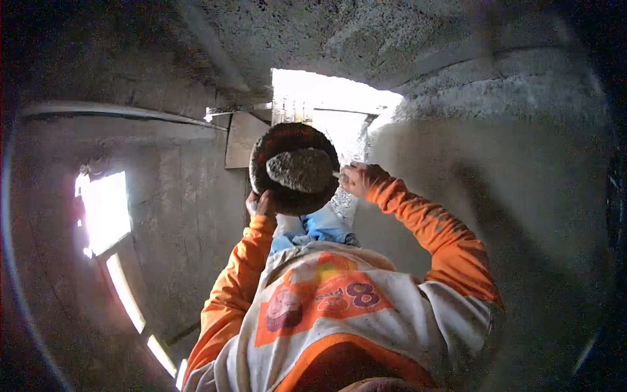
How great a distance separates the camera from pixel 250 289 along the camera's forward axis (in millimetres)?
368

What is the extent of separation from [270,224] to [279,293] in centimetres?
19.4

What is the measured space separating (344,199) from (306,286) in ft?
5.176

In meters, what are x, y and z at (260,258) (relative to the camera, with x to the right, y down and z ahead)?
(-0.118, 0.120, 0.403)

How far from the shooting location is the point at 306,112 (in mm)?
1143

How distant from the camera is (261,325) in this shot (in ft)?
0.727

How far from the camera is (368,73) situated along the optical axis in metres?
0.700

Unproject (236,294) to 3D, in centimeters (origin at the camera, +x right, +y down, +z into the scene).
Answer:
(-15.4, 17.8, 33.2)

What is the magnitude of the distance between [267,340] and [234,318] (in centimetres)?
12.2

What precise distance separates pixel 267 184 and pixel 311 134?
182mm

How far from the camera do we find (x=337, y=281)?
0.958 ft

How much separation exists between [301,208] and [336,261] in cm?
18.1

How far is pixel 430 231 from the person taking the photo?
13.65 inches

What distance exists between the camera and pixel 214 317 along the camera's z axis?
0.270 metres

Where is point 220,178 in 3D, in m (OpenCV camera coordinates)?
(-0.774, -0.183, 1.482)

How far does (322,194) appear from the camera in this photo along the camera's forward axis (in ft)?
1.615

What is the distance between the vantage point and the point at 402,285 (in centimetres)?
24.5
